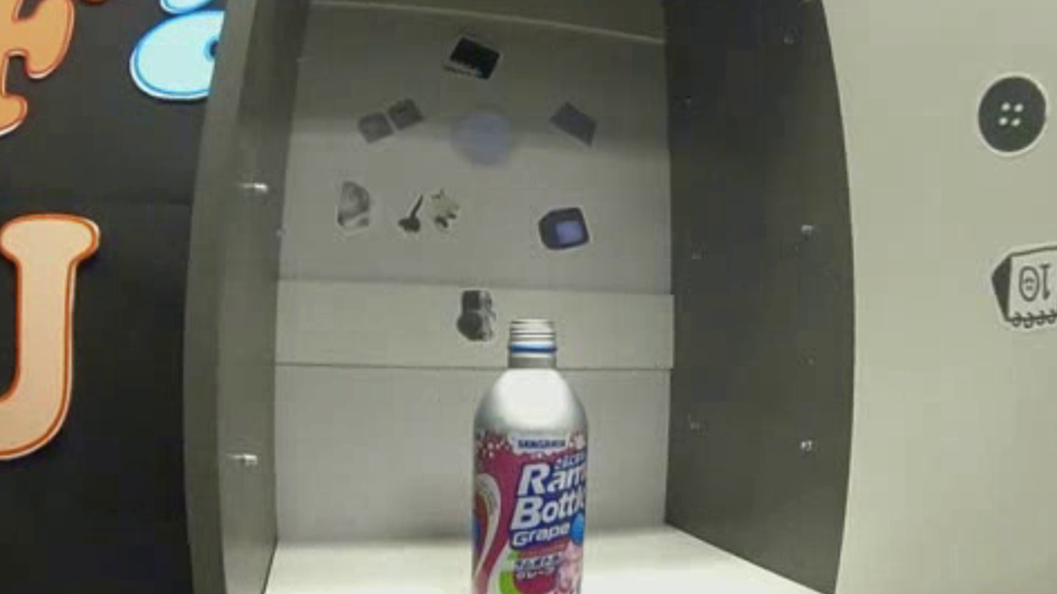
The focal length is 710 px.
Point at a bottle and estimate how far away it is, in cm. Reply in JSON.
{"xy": [526, 420], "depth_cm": 36.6}
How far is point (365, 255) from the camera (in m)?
0.60
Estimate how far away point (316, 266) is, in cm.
58.5
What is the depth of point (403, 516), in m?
0.59
